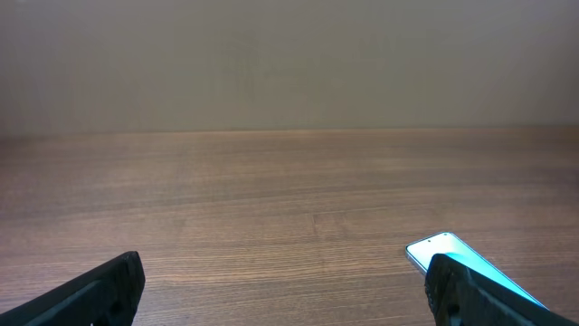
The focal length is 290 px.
(1) After a 8.1 cm push forward along its pointing axis, is the end effector still shy of the phone?
Solution: yes
(2) Compared with the jaws, is the phone on the left or the right?
Solution: right
